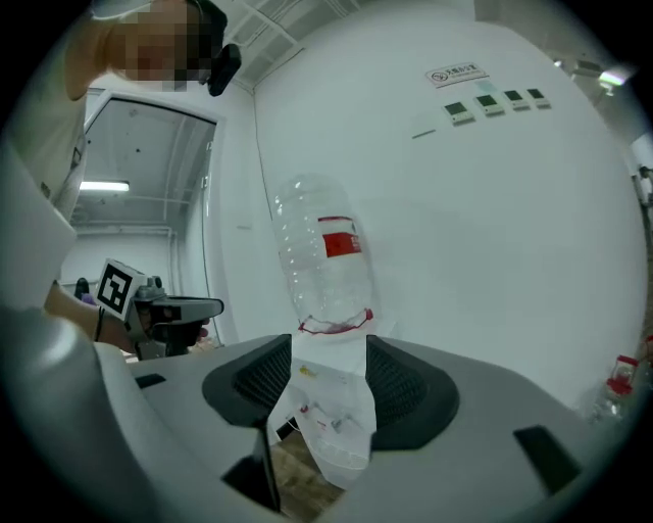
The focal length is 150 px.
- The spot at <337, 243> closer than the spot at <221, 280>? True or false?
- True.
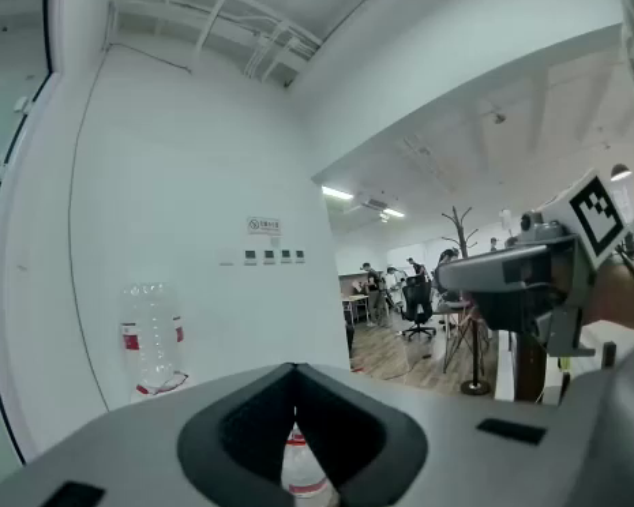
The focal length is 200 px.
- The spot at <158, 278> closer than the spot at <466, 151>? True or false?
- True.
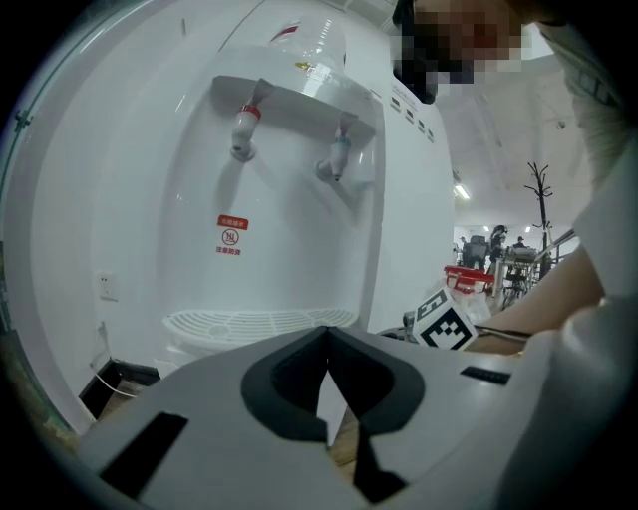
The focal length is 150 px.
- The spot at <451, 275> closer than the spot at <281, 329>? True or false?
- False.
